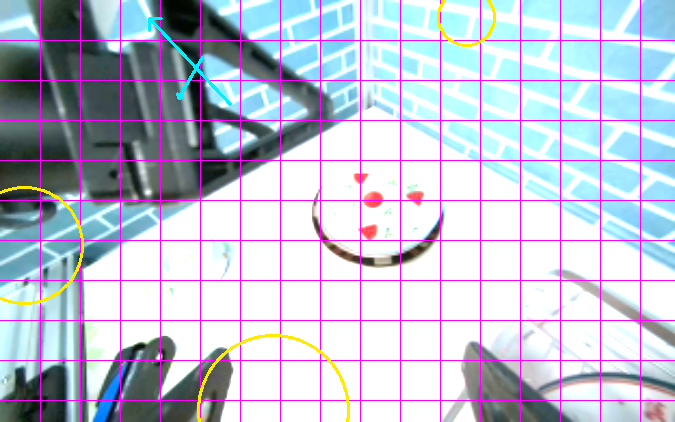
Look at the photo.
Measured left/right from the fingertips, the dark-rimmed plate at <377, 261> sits 5 cm right.
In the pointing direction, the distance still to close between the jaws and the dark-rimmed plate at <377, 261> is 23 cm.
